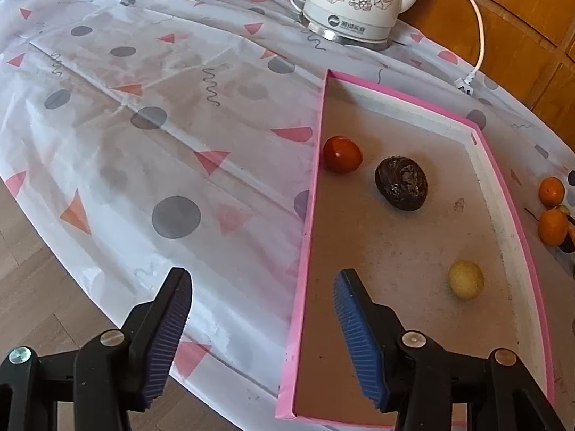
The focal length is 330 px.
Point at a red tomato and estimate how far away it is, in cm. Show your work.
Position in the image: (342, 155)
Edge pixels: (342, 136), (342, 173)
Apparent size = 173 - 136 = 37 px
Physical size: about 2.8 cm
Distance from the camera = focal length * physical size / apparent size = 330 * 2.8 / 37 = 25.0 cm
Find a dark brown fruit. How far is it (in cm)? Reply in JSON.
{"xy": [401, 181], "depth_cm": 22.5}
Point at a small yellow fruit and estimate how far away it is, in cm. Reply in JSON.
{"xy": [463, 275], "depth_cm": 18.3}
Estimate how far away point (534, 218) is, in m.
0.282
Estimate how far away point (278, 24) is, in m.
0.423
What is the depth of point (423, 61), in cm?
48.0
